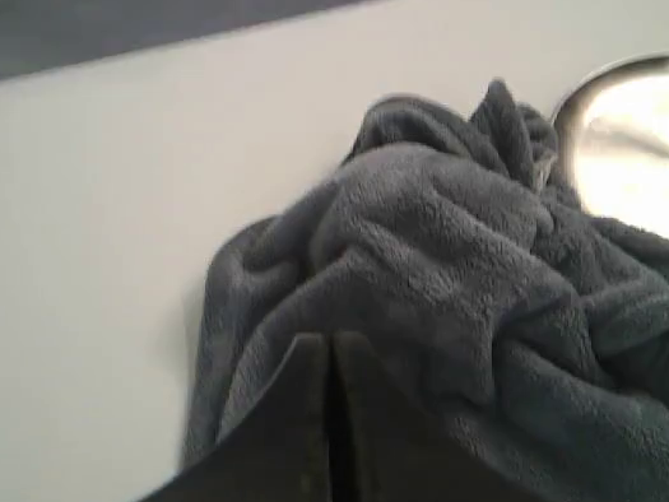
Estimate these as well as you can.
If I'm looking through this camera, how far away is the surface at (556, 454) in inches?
14.6 in
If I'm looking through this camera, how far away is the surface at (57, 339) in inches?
17.4 in
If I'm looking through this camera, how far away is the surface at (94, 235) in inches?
19.3 in
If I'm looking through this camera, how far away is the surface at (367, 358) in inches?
4.1 in
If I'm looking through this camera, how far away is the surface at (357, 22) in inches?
24.2 in
